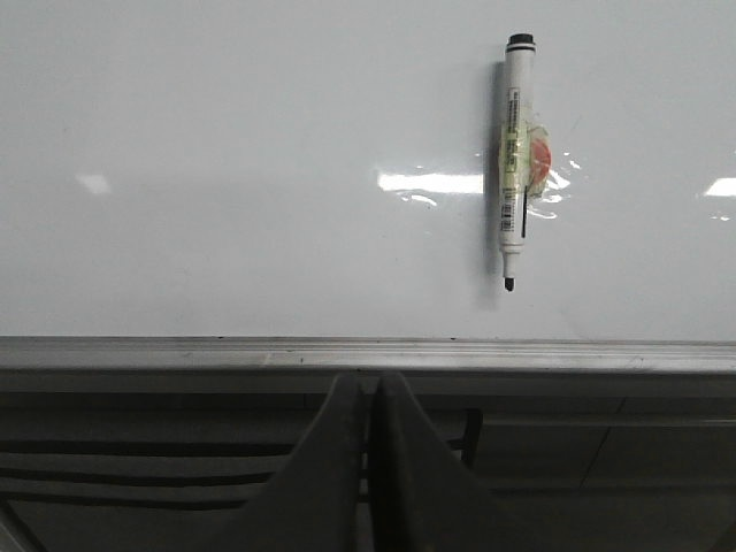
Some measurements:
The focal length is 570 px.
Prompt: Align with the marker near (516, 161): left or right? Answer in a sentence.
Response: Measured against the claw, the marker near (516, 161) lies right.

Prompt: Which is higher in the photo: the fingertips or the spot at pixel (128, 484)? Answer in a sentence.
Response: In the photo, the fingertips appear higher than the spot at pixel (128, 484).

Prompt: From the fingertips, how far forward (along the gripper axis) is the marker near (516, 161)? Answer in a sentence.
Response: The gripper's remaining advance to be level with the marker near (516, 161) is 20.1 cm.

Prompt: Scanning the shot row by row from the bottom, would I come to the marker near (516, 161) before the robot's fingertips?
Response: No.

